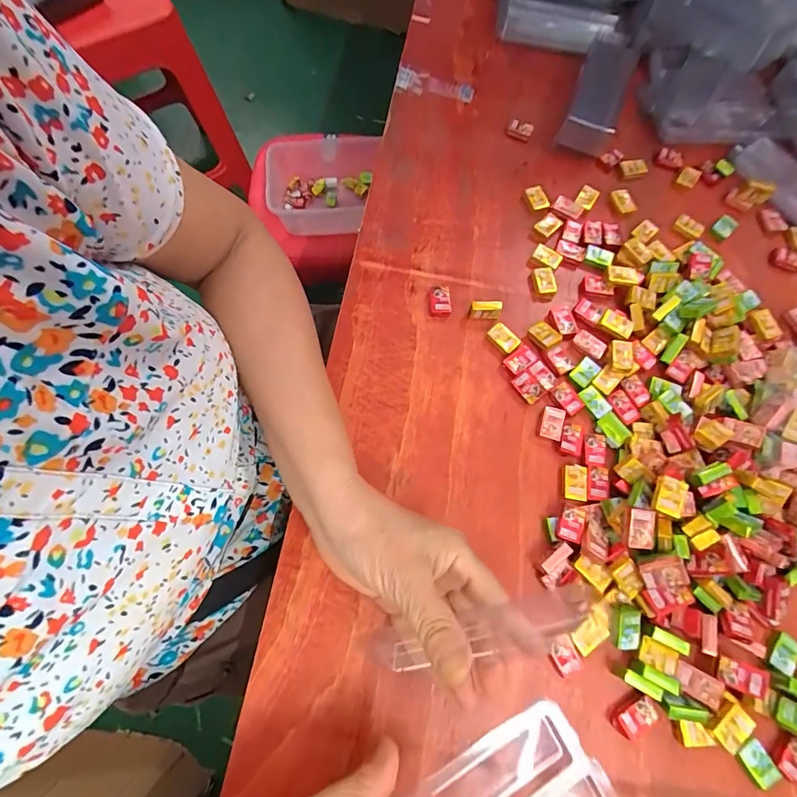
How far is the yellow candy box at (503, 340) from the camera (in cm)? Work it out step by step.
Opposite edges: (491, 327), (515, 350)
Physical span ≈ 2.7 cm
Span in the image = √((515 − 491)² + (350 − 327)²) = 33 px
Focal length ≈ 430 px
Depth = focal length × physical span ÷ span in the image = 430 × 2.7 ÷ 33 = 35.2 cm
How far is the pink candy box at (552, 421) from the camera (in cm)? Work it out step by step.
Opposite edges: (556, 407), (547, 439)
Physical span ≈ 2.6 cm
Span in the image = √((556 − 547)² + (439 − 407)²) = 33 px
Depth = focal length × physical span ÷ span in the image = 430 × 2.6 ÷ 33 = 33.9 cm
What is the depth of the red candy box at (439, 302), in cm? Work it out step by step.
Opposite edges: (439, 286), (439, 317)
Physical span ≈ 2.7 cm
Span in the image = 317 − 286 = 31 px
Depth = focal length × physical span ÷ span in the image = 430 × 2.7 ÷ 31 = 37.5 cm
